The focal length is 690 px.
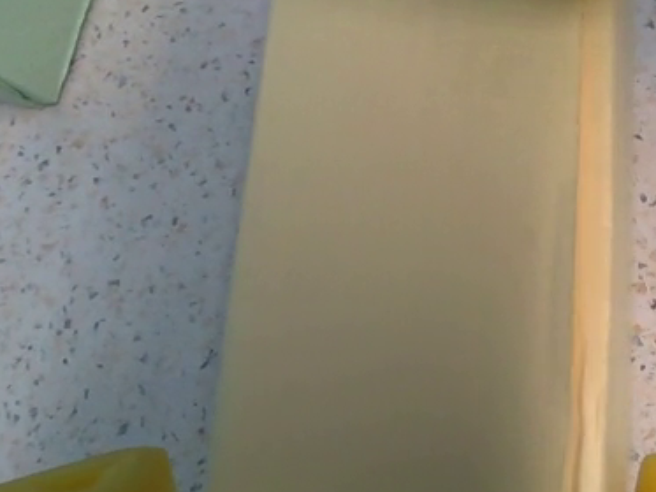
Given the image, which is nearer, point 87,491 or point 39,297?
point 87,491

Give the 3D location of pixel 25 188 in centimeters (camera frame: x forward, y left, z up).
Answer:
(24.7, 10.4, 2.0)

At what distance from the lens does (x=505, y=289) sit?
0.231 ft

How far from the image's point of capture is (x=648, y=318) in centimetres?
15.5

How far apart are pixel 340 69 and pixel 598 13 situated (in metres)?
0.03

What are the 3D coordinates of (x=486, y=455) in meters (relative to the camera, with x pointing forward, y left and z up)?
(0.069, -0.016, -0.021)

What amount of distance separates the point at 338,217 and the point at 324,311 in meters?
0.01

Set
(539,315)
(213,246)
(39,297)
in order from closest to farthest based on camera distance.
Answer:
(539,315)
(213,246)
(39,297)

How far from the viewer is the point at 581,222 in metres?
0.07

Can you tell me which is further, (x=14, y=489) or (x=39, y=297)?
(x=39, y=297)

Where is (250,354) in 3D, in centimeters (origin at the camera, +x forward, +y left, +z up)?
(7.8, 0.9, -1.2)

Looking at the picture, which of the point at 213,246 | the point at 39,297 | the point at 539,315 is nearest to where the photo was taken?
the point at 539,315

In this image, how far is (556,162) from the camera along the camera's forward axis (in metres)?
0.07

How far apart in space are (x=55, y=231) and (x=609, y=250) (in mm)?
206

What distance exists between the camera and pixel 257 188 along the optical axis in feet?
0.27

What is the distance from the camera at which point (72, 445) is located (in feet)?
0.70

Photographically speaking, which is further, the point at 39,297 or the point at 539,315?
the point at 39,297

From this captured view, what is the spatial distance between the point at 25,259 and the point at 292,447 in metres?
0.19

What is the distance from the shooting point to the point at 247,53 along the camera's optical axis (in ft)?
0.73

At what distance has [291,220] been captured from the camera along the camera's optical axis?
80 millimetres

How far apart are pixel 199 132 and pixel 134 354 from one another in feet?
0.23

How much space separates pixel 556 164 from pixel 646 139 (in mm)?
109

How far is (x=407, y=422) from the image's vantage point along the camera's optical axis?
7.1cm
